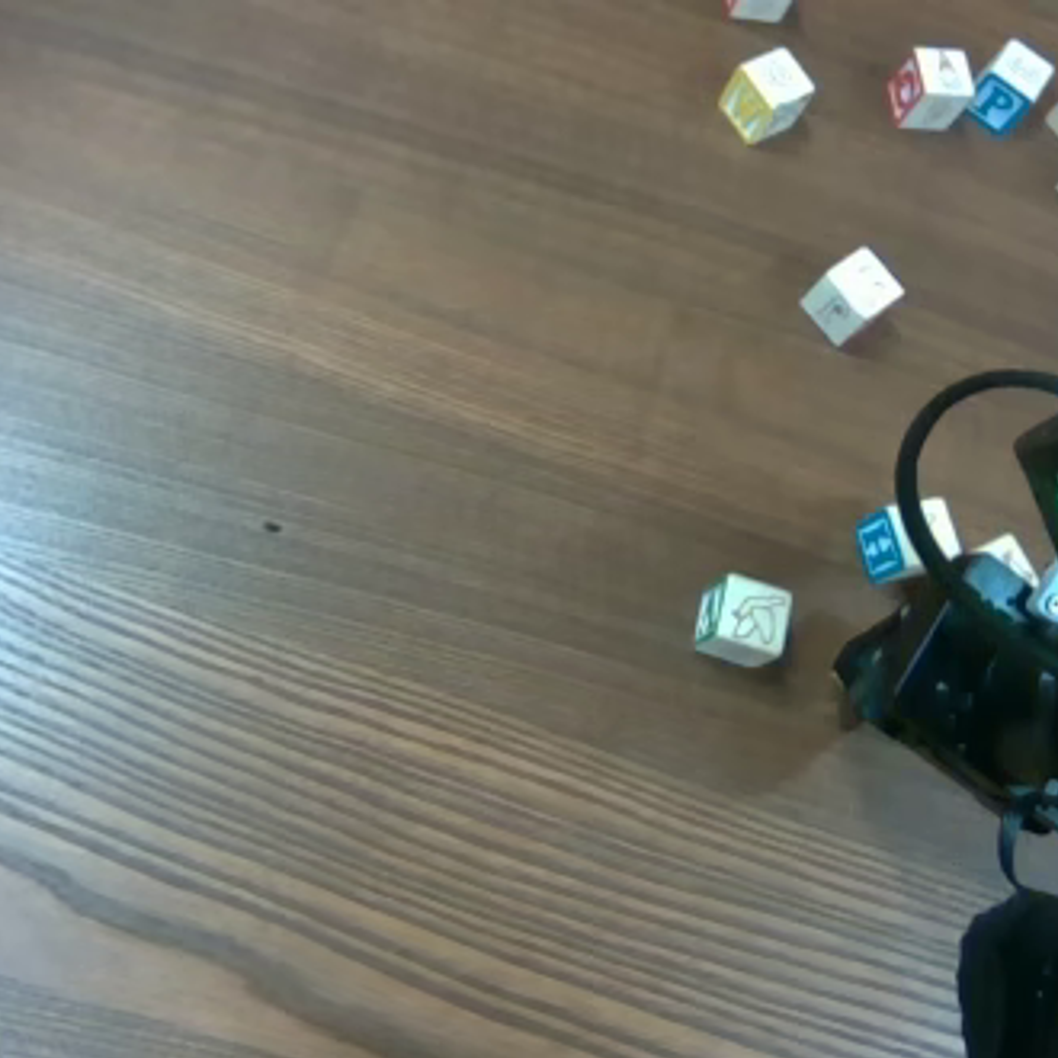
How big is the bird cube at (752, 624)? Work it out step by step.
True size ≈ 3.7 cm
Opposite edges: (699, 607), (784, 635)
Size in the image = √((784 - 699)² + (635 - 607)²) = 89 px
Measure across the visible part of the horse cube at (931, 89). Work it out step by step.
True size ≈ 4.2 cm
Opposite edges: (889, 89), (973, 89)
Size in the image = 973 - 889 = 84 px
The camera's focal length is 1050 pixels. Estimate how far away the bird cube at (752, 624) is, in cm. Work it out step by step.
Distance = focal length × true size / size in the image = 1050 × 3.7 / 89 = 43.7 cm
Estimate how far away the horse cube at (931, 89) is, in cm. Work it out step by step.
Distance = focal length × true size / size in the image = 1050 × 4.2 / 84 = 52.5 cm
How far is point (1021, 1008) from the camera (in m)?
0.091
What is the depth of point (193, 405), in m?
0.452
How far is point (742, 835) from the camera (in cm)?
44.4
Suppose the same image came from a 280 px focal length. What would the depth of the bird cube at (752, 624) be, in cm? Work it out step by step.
Distance = focal length × true size / size in the image = 280 × 3.7 / 89 = 11.6 cm
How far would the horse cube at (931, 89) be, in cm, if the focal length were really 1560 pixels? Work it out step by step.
Distance = focal length × true size / size in the image = 1560 × 4.2 / 84 = 78.0 cm
